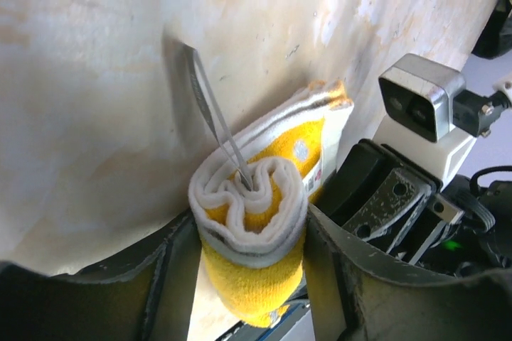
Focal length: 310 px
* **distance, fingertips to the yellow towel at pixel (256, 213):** 2 centimeters.
